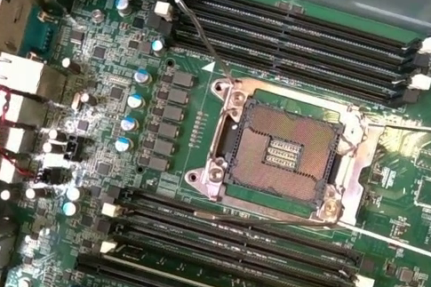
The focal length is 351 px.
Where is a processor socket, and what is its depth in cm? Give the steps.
Pixel: (282, 151)
Endpoints: (236, 140), (331, 166)
Size in pixels = √((331 − 236)² + (166 − 140)²) = 98 px
Actual size ≈ 5.8 cm
Depth = focal length × actual size / size in pixels = 351 × 5.8 / 98 = 20.8 cm
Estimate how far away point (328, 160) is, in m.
0.207
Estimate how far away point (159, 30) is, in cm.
19.3
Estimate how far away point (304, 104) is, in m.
0.208
